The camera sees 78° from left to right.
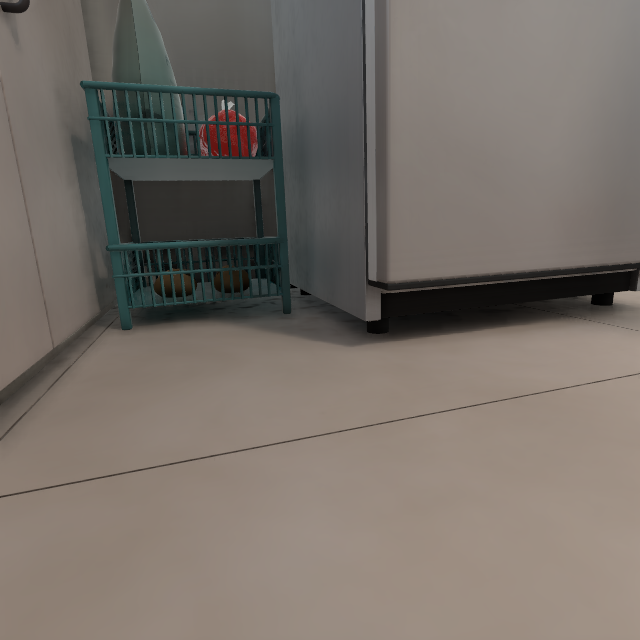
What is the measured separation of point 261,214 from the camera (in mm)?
1033

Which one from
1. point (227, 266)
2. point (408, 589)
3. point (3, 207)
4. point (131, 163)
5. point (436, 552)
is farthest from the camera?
point (227, 266)

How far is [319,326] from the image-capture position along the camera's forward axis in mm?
699

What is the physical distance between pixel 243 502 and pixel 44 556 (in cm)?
10.7

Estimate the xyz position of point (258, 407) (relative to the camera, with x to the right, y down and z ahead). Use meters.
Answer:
(-0.060, 0.085, 0.384)

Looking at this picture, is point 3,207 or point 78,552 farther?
point 3,207

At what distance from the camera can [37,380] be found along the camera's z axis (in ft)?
1.59

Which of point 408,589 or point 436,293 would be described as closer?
point 408,589

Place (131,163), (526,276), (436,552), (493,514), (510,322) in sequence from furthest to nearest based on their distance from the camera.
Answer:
1. (131,163)
2. (510,322)
3. (526,276)
4. (493,514)
5. (436,552)

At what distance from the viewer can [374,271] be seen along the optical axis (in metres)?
0.54

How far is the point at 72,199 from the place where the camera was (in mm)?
665

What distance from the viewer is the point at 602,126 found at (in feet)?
1.82

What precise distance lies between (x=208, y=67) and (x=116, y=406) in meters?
0.95

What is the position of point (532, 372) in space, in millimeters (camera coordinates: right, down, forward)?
(240, 59, 445)

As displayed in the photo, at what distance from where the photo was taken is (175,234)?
1.06 m

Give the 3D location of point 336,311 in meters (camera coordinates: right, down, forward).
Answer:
(0.034, -0.018, 0.822)

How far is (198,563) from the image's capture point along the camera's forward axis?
0.669 feet

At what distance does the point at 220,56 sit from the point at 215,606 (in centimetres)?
116.8

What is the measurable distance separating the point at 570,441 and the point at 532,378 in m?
0.13

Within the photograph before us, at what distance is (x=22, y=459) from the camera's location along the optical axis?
0.31m

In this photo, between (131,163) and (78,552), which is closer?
(78,552)

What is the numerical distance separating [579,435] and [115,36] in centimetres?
88.4

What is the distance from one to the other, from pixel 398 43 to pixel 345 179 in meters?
0.19
